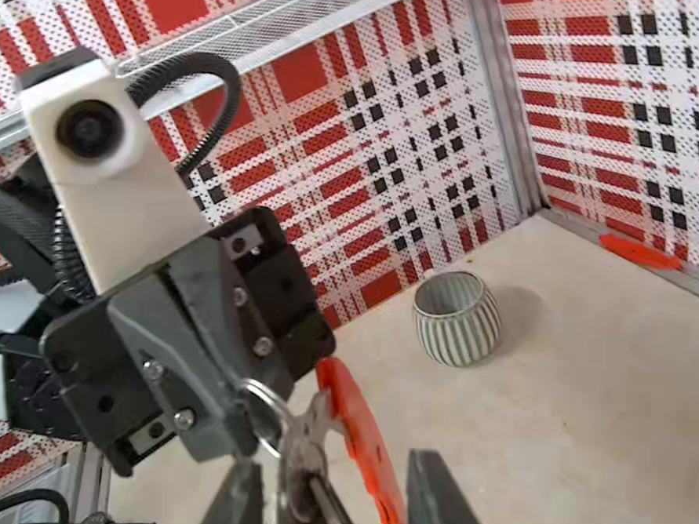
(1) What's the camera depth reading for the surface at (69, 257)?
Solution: approx. 21.6 centimeters
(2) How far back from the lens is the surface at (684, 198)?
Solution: approx. 63.7 centimeters
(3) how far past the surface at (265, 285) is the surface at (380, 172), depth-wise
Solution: approx. 57.8 centimeters
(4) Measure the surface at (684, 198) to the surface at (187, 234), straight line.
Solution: approx. 62.5 centimeters
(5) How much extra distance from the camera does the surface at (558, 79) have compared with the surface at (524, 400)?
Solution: approx. 13.5 centimeters
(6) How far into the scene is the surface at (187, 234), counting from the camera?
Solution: approx. 22.8 centimeters
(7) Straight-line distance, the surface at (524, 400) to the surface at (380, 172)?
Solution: approx. 37.3 centimeters
